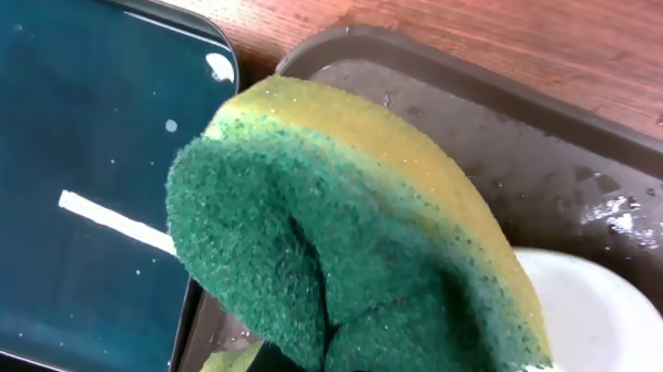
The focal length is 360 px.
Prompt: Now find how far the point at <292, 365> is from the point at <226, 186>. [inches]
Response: 1.4

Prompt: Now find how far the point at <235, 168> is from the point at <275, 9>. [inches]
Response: 5.6

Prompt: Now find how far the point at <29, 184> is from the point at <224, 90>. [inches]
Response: 5.5

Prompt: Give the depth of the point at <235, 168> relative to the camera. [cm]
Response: 6.8

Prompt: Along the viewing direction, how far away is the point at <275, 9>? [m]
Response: 0.180

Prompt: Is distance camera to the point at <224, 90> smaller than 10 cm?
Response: no

